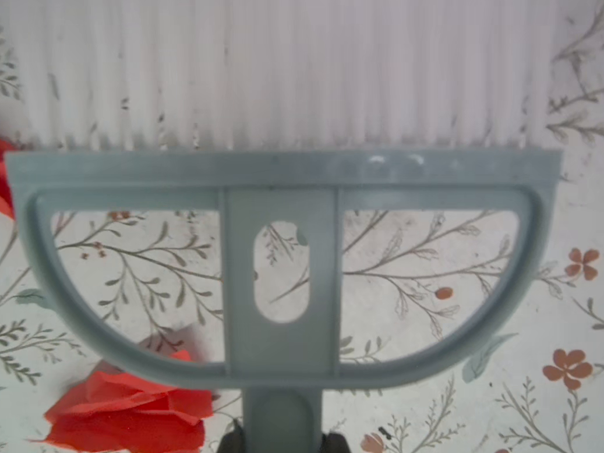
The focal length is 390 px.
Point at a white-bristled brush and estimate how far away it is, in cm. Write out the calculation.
Location: (295, 67)
Opposite edges: (28, 256), (542, 249)
Apparent span = √((542 − 28)² + (256 − 249)²) = 514 px
Actual span ≈ 11.1 cm
Depth = focal length × actual span ÷ apparent span = 390 × 11.1 ÷ 514 = 8.4 cm
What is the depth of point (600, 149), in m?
0.177
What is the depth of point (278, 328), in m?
0.084
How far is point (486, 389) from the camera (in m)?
0.188
